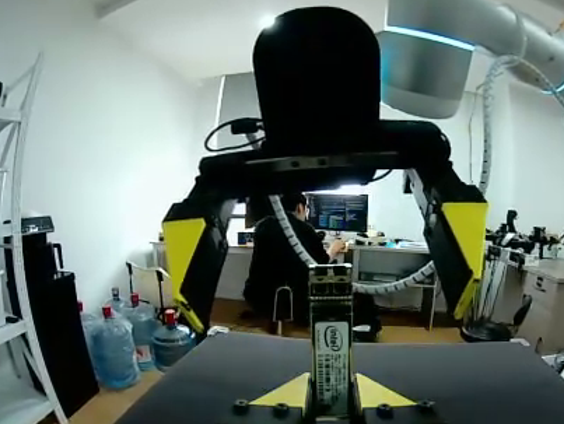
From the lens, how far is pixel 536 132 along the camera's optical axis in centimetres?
214.9

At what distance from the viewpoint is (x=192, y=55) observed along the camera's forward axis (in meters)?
2.571

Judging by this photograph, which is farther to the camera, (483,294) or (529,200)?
(529,200)

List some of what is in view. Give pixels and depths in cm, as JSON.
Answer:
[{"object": "optical module", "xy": [329, 336], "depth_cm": 9.3}]

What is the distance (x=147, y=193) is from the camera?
255.6cm

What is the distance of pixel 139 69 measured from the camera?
2207mm

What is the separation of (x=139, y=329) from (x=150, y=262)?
1.068 metres

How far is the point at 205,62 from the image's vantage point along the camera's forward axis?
9.134 ft

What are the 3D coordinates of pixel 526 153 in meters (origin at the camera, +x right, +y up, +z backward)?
(2.411, 0.744, -2.201)

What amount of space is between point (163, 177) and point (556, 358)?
140.20 inches

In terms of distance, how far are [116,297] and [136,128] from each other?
4.636 feet

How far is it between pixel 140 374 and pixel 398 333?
6.817 ft

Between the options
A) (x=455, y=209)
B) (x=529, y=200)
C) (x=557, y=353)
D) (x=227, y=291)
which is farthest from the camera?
(x=227, y=291)

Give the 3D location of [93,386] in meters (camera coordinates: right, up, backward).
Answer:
(-1.163, -0.913, -1.230)

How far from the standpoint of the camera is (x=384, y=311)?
2.695m

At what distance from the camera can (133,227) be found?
7.745ft

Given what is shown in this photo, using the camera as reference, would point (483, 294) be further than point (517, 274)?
Yes

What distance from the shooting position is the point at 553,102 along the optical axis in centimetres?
204.9
